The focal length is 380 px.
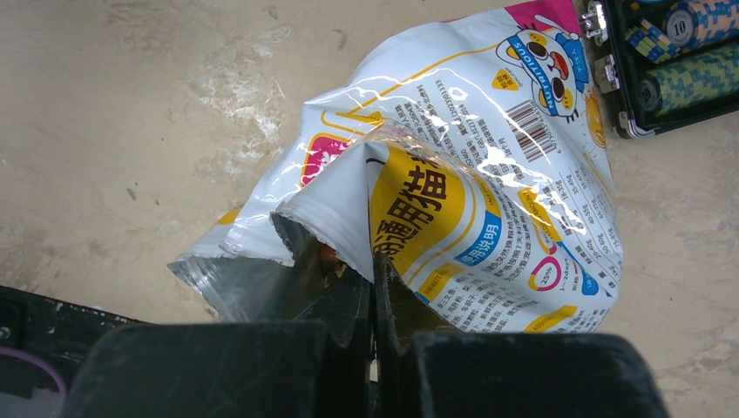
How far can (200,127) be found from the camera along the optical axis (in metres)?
0.380

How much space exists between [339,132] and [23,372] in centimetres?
51.0

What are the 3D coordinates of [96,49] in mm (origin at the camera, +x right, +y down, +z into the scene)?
(-283, -167, 378)

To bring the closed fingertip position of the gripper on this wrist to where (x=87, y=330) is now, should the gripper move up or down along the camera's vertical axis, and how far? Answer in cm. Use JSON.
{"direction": "down", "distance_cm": 10.6}

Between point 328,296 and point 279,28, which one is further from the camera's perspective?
point 279,28

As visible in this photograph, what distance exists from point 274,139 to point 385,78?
200 mm

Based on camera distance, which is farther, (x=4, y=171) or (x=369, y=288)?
(x=4, y=171)

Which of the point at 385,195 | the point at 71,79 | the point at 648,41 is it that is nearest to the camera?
the point at 385,195

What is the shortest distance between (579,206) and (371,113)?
0.399ft

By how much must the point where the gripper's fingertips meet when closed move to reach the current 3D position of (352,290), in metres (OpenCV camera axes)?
(-0.005, -0.005, -0.044)

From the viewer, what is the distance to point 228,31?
0.363m

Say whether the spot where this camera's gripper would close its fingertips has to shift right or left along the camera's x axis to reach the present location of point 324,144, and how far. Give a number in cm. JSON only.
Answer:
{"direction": "left", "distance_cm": 2.6}

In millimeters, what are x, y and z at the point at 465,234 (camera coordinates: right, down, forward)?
(38, 9, 163)

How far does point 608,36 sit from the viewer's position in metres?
0.301

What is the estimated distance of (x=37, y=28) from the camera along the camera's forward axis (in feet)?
1.246

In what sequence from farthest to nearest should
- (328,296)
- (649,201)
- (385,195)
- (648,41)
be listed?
1. (649,201)
2. (648,41)
3. (385,195)
4. (328,296)

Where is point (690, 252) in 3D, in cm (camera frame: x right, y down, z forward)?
(30.0, 3.7, 35.7)

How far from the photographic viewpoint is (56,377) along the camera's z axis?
417 millimetres

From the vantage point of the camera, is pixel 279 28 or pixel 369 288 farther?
pixel 279 28

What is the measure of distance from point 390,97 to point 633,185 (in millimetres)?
279

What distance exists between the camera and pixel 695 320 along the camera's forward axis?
1.203 feet

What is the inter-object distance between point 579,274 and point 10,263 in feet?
1.863

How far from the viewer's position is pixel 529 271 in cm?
18.2

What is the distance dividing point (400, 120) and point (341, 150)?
0.035m

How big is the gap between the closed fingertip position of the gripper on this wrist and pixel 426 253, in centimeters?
3.4

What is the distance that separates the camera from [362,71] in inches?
8.31

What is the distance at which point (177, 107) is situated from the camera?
0.379 m
